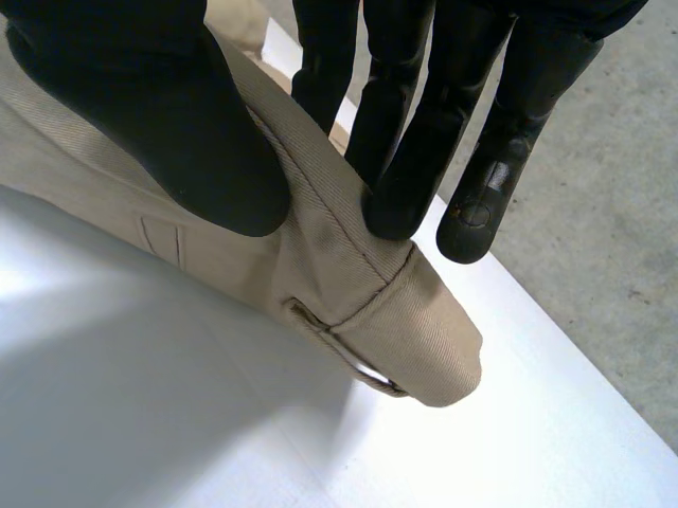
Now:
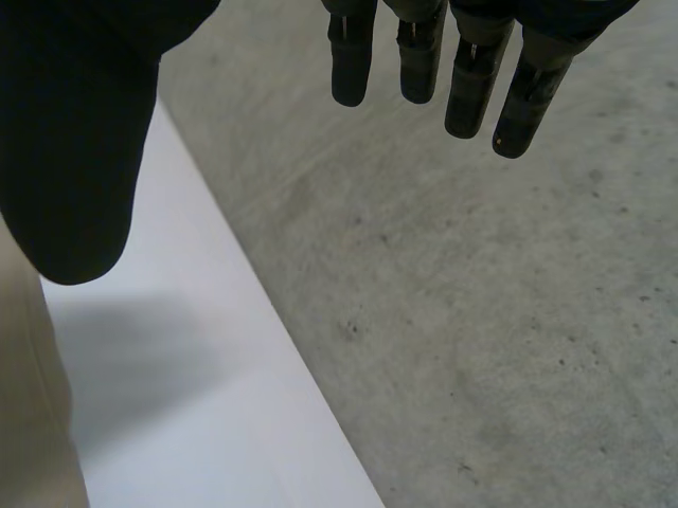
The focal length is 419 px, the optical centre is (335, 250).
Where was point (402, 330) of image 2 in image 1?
[558, 192]
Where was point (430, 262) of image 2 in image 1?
[575, 128]
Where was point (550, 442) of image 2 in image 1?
out of view
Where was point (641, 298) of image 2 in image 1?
out of view
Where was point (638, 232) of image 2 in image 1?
out of view
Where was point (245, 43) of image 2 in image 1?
out of view
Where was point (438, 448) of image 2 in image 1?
[606, 281]
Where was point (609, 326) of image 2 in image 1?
out of view
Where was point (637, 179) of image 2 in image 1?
out of view
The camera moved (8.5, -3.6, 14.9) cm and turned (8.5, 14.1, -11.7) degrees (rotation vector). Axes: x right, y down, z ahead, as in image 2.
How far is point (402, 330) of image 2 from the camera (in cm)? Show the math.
In image 1: (558, 192)
Lens distortion: small
With the camera's turn undone = (558, 192) rotated by (-8.5, -14.1, 11.7) degrees = (439, 289)
Disparity in y = 289 - 330 = -41 px
Pixels from centre = 289 - 250 = 39 px
Depth = (focal length * move down - pixels from centre * move ahead) / disparity = (419 * (-3.6) - 39 * 14.9) / (-41) = (-1508.4 - 581.1) / (-41) = -2089.5 / (-41) = 51.0 cm
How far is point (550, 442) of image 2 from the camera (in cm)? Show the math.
In image 1: out of view, so can't triangulate
Depth by eye ~ 45.6 cm
